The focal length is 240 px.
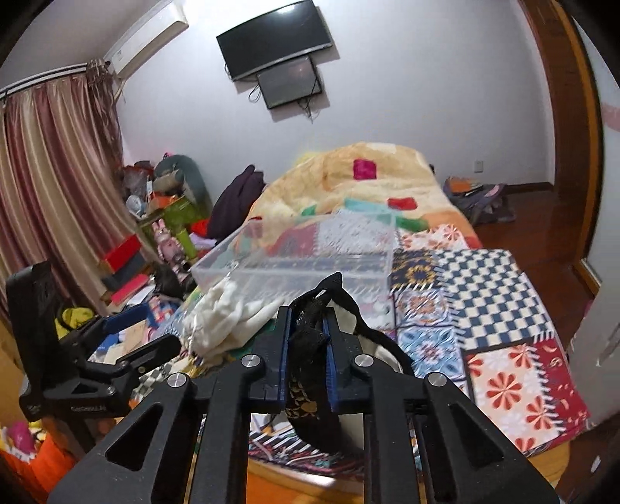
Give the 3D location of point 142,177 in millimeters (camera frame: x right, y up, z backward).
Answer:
(-1418, 707, -1688)

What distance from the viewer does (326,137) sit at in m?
1.506

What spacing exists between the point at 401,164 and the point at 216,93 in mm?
1475

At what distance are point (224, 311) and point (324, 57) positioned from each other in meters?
1.670

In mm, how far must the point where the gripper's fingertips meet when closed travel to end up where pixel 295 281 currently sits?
119

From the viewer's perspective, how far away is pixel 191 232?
52.85 inches

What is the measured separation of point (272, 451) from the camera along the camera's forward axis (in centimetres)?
14.0

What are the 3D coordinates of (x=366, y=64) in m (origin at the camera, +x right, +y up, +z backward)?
(0.408, 1.250, -1.138)

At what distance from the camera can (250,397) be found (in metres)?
0.063

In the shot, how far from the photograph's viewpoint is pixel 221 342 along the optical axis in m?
0.211

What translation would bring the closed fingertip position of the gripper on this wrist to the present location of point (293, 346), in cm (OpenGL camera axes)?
(-0.5, 0.1, 3.7)

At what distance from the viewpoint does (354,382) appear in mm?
68

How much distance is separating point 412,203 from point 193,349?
0.638m

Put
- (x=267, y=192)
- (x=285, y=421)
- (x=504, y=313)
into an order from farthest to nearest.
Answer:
(x=267, y=192) → (x=504, y=313) → (x=285, y=421)

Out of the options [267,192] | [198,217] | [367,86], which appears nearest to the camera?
[267,192]

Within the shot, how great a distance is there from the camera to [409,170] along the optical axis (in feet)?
2.525

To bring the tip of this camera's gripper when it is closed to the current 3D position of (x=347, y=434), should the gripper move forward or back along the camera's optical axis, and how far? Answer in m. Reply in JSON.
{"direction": "back", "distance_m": 0.042}

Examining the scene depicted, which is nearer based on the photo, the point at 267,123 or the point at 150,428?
the point at 150,428

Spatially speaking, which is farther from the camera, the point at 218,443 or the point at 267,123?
the point at 267,123

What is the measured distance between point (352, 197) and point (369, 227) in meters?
0.302

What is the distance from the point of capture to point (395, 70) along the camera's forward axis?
1.120m

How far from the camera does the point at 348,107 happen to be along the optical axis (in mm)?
1350

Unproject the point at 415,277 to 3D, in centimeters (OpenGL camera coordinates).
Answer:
(15.1, -2.7, -29.7)

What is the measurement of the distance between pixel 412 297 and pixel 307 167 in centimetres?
74.9

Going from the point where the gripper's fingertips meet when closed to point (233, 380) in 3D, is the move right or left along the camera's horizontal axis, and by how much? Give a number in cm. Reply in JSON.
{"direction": "left", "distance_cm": 2.3}

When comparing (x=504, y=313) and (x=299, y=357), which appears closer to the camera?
(x=299, y=357)

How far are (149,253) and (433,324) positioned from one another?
2008mm
